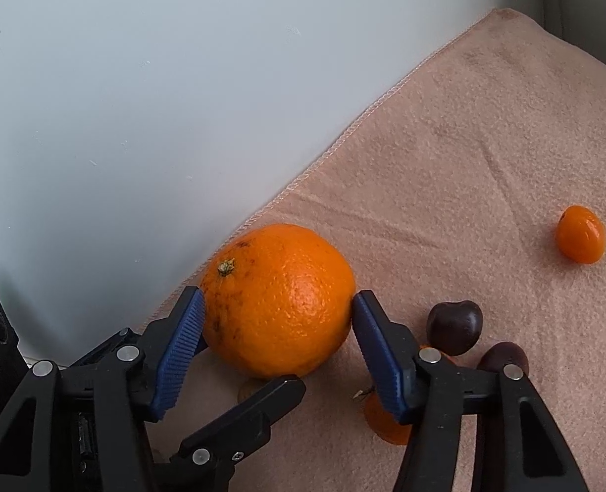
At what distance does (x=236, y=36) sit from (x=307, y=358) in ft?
0.438

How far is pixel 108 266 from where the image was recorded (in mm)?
149

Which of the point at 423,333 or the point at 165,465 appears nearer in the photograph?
the point at 165,465

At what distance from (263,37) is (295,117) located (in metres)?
0.049

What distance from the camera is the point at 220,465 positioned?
85 mm

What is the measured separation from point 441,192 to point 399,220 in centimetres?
2.6

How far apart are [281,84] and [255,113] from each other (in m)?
0.019

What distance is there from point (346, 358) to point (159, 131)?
0.134 meters

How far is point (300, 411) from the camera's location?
0.439 ft

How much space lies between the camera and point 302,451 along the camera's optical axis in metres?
0.124

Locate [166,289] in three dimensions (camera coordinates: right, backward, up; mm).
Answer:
(-90, -188, -31)

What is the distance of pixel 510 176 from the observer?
5.03 inches

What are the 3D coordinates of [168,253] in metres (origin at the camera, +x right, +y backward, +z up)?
(-0.079, -0.169, -0.006)

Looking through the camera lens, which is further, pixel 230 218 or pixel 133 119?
pixel 230 218

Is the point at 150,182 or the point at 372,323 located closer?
the point at 372,323

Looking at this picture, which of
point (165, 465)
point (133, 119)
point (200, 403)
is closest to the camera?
point (165, 465)

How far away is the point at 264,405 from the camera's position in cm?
10.2

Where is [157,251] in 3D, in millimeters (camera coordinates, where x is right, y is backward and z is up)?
(-84, -163, -4)

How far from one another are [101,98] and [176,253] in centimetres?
10.2

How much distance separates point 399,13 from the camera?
0.132m

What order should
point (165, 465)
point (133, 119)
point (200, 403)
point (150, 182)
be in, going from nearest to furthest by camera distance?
1. point (165, 465)
2. point (133, 119)
3. point (150, 182)
4. point (200, 403)

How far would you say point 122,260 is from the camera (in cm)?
15.3

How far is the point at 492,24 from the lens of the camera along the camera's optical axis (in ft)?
0.505
